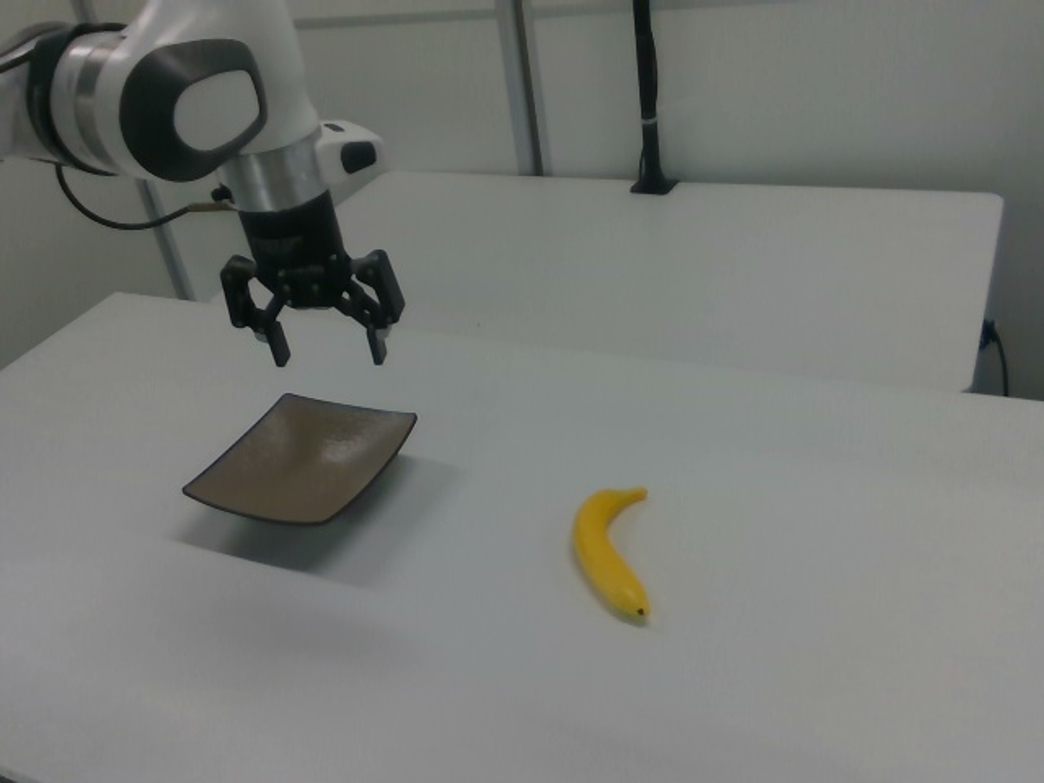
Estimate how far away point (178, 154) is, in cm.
65.1
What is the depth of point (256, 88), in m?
0.684
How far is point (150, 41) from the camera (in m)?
0.641
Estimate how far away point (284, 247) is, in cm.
78.7
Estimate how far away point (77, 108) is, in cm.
64.9
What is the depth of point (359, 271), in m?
0.829
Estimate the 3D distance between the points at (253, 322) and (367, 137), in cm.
20.0
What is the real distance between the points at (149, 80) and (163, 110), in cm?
1.9
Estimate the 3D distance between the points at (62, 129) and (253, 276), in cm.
21.2
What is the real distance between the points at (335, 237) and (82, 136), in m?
0.212
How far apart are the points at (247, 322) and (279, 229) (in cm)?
12.5
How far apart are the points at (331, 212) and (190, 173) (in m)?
0.151
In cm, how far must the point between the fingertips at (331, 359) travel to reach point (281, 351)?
4.6
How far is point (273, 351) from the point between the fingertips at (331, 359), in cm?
5.2
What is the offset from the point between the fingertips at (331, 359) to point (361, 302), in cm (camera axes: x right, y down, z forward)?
3.2, -4.9, -3.4
